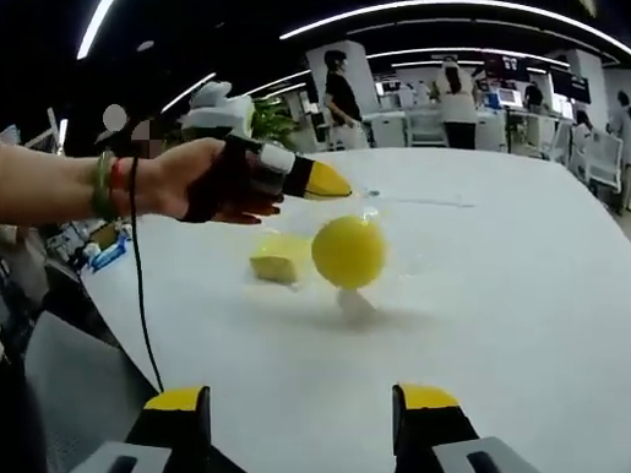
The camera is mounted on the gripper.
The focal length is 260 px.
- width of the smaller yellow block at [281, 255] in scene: 9 centimetres
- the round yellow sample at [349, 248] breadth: 8 centimetres
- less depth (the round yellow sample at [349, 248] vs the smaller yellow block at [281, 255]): the round yellow sample
